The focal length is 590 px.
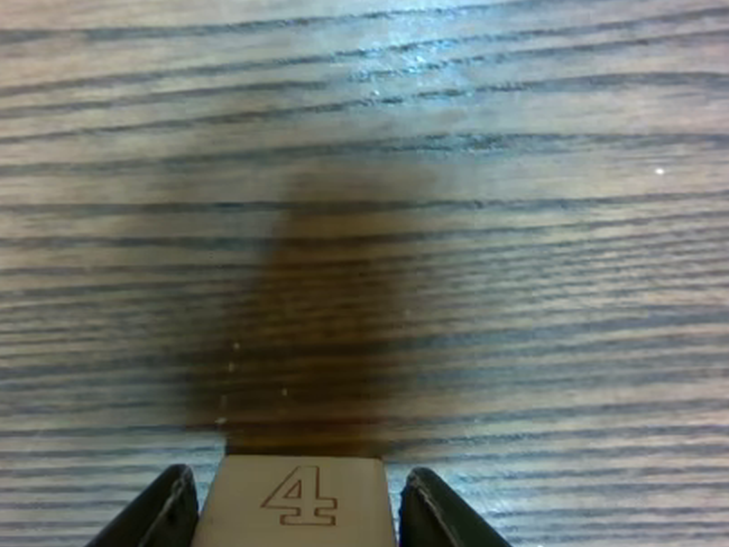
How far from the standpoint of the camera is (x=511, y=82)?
3.96 inches

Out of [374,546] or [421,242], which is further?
[421,242]

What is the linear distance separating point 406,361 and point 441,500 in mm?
31

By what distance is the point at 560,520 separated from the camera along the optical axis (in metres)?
0.114

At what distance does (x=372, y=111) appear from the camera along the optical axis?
0.100m

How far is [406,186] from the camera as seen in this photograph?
0.102m

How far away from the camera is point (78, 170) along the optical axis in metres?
0.098

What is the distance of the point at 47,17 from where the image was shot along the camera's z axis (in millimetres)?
94

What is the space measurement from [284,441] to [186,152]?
0.183ft

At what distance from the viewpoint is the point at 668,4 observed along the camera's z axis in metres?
0.100

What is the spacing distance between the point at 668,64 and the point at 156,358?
0.331 ft

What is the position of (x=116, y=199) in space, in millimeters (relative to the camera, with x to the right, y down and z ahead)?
(-44, -13, 100)

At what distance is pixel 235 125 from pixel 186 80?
1.1 centimetres

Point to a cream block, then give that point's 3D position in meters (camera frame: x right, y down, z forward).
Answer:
(300, 538), at (-0.009, 0.038, 0.083)

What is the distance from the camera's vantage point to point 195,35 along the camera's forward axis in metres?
0.096

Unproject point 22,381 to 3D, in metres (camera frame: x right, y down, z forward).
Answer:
(-0.065, 0.021, 0.104)
